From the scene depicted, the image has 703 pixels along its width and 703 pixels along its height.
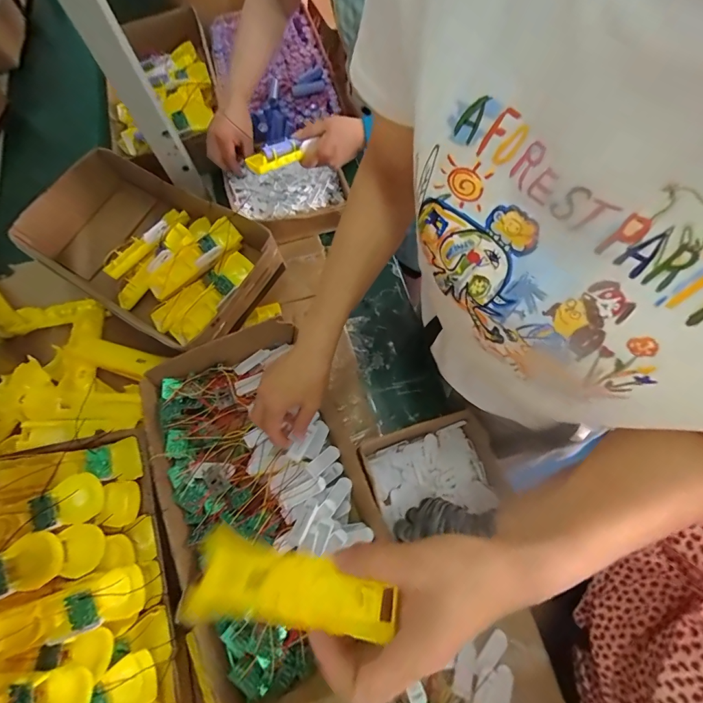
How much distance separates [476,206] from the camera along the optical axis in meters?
0.245

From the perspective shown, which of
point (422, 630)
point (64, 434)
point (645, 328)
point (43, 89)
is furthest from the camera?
point (43, 89)

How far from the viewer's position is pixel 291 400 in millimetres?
445

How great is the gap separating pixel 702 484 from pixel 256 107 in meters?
0.838

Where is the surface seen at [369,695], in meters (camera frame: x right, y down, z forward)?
(0.010, 0.197, 0.216)

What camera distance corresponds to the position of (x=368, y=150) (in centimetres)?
40.2

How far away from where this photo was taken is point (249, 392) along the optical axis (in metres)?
0.556

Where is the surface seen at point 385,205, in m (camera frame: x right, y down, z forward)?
(0.038, -0.159, 0.421)

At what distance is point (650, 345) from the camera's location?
183mm

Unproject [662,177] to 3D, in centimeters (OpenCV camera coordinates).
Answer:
(12.8, -7.2, 15.7)

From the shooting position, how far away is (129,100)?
528mm

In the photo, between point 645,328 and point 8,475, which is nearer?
point 645,328

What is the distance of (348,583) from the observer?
0.267 m

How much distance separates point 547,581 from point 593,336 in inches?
5.89

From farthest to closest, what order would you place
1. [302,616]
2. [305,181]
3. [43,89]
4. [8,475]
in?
1. [43,89]
2. [305,181]
3. [8,475]
4. [302,616]

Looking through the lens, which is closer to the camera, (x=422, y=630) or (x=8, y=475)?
(x=422, y=630)

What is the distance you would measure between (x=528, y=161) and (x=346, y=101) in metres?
0.634

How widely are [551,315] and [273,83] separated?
0.758 m

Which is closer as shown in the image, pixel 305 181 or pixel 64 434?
pixel 64 434

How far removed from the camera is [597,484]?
267 millimetres

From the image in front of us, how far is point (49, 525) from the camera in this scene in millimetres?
409

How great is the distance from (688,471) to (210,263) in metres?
0.613

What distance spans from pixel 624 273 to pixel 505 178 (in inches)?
3.31
